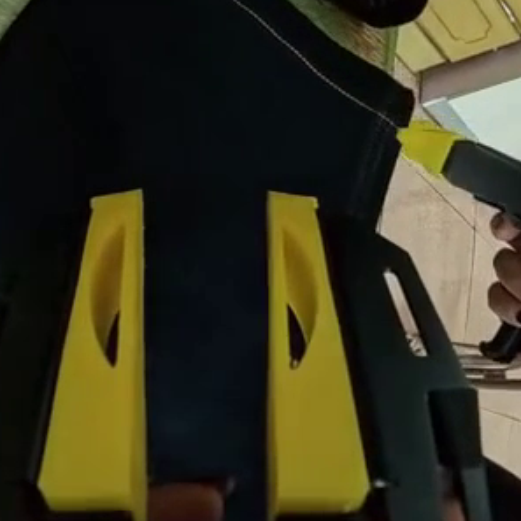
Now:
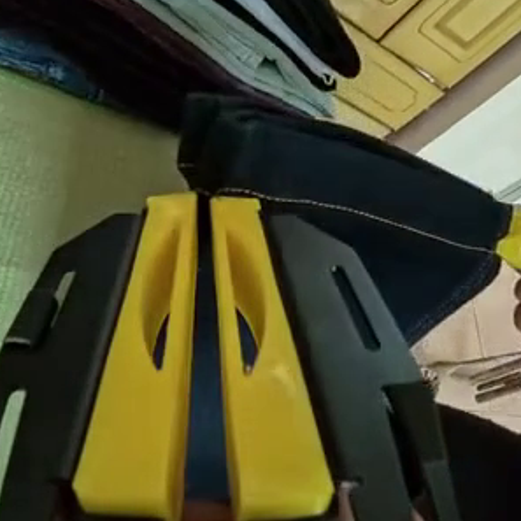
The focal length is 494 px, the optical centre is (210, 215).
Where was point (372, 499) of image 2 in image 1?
on the gripper
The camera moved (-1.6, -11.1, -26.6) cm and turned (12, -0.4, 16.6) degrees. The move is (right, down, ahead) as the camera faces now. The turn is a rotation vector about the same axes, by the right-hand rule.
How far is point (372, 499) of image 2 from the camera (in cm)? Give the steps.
In image 1: it moves with the camera, so can't triangulate
Depth ≈ 6.1 cm
